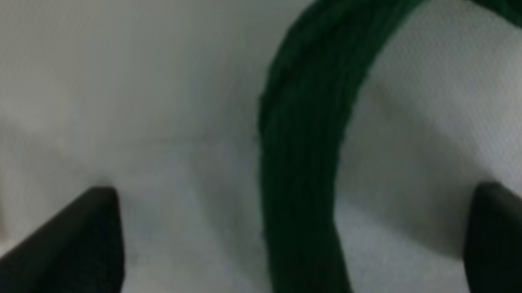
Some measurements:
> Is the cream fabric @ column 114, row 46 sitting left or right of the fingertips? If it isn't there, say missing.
left
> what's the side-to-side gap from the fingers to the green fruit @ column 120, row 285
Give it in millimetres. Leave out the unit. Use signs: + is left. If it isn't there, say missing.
missing
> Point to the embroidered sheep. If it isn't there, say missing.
missing
